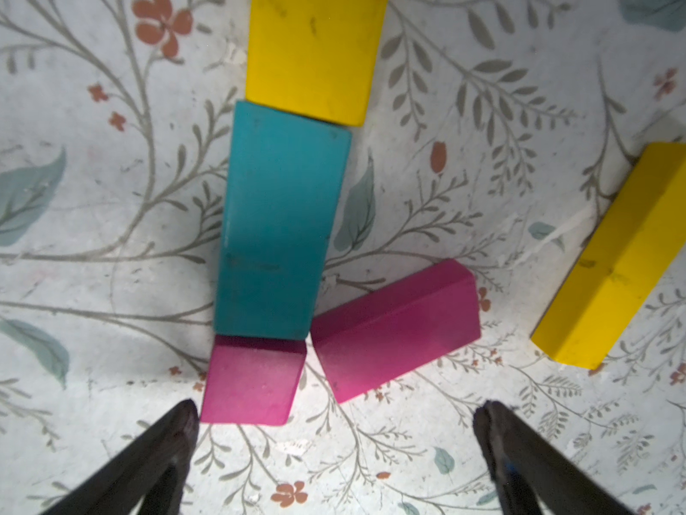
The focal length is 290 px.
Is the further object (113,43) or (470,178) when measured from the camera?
(470,178)

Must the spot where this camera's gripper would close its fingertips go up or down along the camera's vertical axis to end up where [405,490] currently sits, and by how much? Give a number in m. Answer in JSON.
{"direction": "down", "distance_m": 0.069}

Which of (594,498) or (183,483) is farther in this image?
(183,483)

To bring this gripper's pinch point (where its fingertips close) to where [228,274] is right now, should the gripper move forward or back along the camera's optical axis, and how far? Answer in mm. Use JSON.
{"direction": "back", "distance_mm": 18}

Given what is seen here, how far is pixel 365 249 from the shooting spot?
0.102m

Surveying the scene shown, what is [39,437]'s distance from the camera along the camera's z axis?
0.324ft

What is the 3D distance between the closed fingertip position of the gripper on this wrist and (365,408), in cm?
3.7

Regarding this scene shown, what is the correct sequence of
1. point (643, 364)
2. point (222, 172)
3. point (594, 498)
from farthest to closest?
point (643, 364), point (222, 172), point (594, 498)

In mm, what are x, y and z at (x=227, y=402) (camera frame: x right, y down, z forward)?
(-37, 43, 93)

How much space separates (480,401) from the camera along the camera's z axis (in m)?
0.147

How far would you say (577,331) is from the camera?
0.402 feet

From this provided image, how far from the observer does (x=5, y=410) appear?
0.304ft

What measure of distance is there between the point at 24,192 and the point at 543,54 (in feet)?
0.506

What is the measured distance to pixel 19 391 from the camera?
0.092 metres

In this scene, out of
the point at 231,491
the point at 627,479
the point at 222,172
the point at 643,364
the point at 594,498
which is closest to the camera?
the point at 594,498

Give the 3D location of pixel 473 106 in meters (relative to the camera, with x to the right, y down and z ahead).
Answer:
(0.042, -0.046, 0.092)

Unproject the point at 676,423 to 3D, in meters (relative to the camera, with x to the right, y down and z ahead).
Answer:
(0.241, 0.112, 0.208)

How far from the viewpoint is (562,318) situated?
0.417 ft

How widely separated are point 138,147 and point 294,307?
0.058 meters

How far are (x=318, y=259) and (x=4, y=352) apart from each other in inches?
3.81

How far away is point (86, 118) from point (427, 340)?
0.383 feet

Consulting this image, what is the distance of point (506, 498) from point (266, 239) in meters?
0.098

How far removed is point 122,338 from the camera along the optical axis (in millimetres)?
93

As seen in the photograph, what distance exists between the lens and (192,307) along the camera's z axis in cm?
9.5

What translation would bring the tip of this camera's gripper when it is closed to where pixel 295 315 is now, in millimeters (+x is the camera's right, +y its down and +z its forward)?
(-16, -33, -8)

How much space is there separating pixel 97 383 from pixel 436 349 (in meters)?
0.116

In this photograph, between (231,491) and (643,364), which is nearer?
(231,491)
